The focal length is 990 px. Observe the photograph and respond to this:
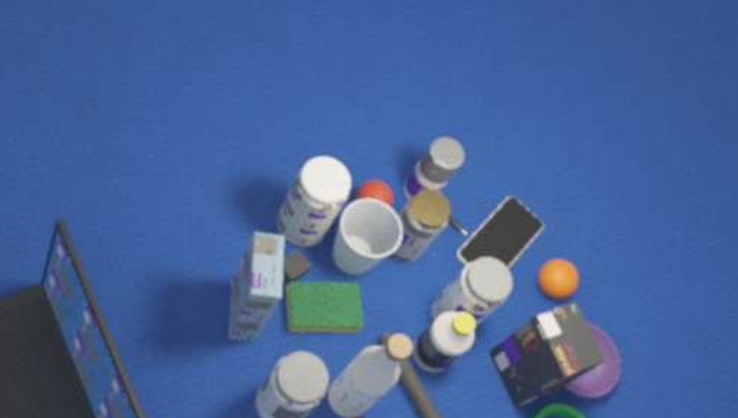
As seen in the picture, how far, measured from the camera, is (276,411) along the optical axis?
50.28 inches

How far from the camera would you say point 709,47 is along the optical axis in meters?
1.908

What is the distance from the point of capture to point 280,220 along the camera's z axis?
145.0cm

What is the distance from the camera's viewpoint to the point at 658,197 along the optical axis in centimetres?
171.1

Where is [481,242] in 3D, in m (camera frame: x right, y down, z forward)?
(0.177, 0.053, 1.557)

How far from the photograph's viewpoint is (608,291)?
5.236 ft

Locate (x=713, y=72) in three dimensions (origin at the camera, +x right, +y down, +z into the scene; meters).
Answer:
(0.648, -0.256, 1.882)

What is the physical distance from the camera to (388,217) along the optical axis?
4.725 feet

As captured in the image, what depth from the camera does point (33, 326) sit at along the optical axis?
50.81 inches

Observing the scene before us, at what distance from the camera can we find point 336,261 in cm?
146.8

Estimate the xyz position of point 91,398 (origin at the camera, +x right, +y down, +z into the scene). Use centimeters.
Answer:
(-35.4, 24.2, 124.7)

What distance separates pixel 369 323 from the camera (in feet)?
4.751
